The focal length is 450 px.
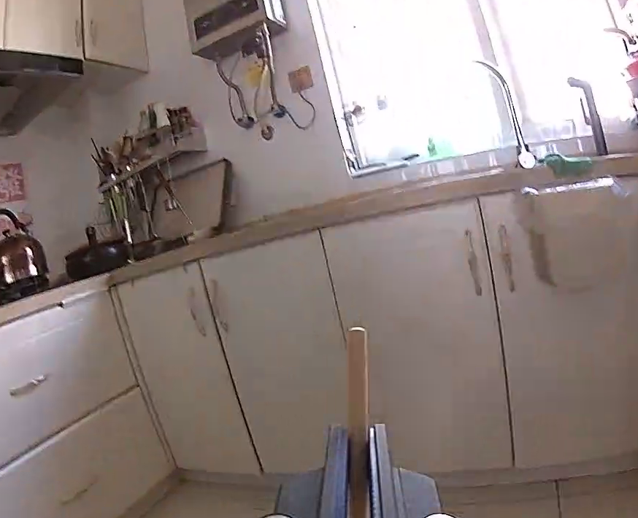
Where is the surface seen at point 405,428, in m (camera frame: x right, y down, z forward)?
(0.214, 0.421, 1.047)

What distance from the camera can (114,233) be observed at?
5.771 feet

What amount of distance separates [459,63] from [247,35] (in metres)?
0.766

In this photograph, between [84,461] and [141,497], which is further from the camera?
[141,497]

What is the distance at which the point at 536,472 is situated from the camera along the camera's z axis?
931mm

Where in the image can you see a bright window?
(452, 2)

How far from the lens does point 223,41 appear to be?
1523mm

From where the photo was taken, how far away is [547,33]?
50.52 inches

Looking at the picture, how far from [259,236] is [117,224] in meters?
0.946

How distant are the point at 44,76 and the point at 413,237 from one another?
1.333 meters

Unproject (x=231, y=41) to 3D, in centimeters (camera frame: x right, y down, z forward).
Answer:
(-33.8, -82.7, 153.6)

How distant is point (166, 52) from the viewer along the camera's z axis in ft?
5.818

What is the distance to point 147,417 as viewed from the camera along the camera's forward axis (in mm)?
1344

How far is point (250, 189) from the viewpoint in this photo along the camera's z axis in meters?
1.704

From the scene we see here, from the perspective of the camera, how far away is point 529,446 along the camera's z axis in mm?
928

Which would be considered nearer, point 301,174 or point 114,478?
point 114,478

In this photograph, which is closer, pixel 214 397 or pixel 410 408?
pixel 410 408

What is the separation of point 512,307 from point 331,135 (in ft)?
3.088
